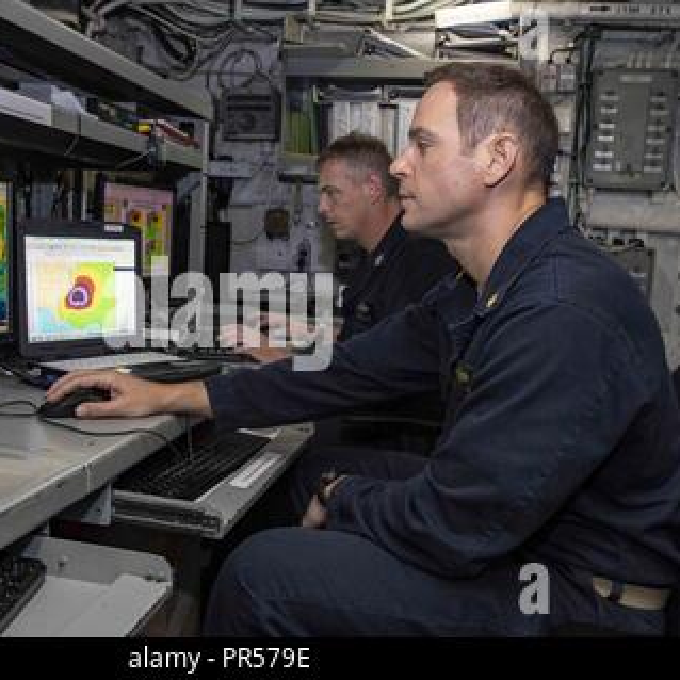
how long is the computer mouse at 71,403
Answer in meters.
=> 0.13 m
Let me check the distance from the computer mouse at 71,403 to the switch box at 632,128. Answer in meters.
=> 2.29 m
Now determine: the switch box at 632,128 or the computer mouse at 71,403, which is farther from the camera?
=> the switch box
